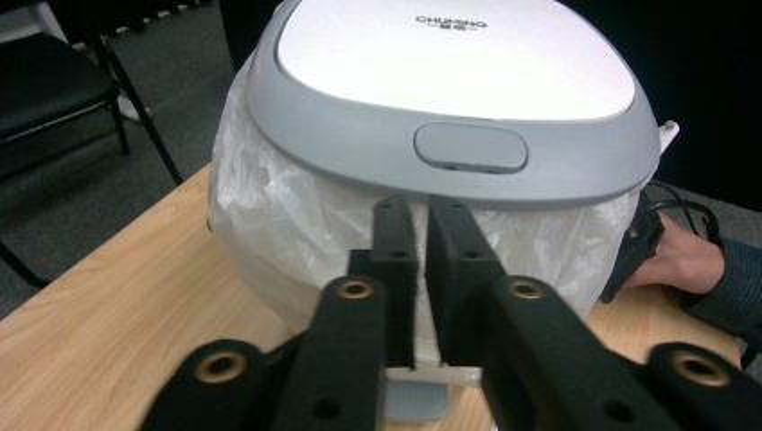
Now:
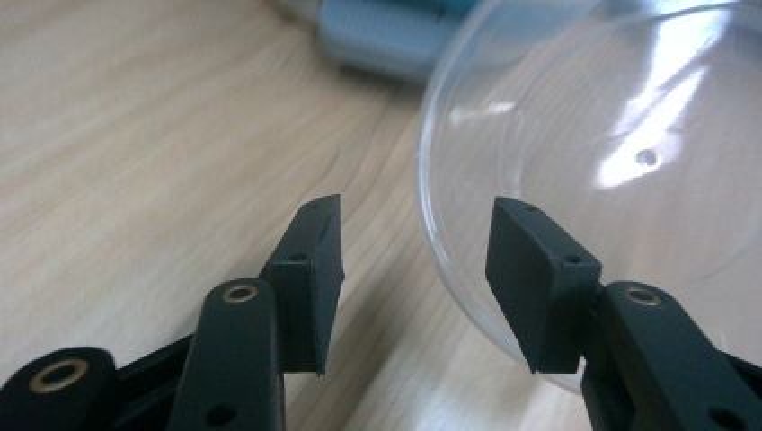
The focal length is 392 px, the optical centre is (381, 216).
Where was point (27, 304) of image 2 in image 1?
out of view
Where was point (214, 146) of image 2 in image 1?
out of view
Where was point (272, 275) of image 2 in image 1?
on the gripper
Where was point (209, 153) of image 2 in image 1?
out of view
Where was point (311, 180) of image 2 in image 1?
out of view
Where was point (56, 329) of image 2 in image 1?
out of view
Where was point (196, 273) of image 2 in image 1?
out of view
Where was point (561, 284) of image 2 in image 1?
on the gripper
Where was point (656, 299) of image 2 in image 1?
on the gripper
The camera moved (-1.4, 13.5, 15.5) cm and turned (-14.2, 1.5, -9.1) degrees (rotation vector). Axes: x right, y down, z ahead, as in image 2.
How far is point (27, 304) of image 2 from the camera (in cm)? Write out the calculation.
Match in image 1: out of view, so can't triangulate
Depth: about 11.7 cm
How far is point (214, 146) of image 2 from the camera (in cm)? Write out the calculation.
Match in image 1: out of view, so can't triangulate
Depth: about 15.2 cm
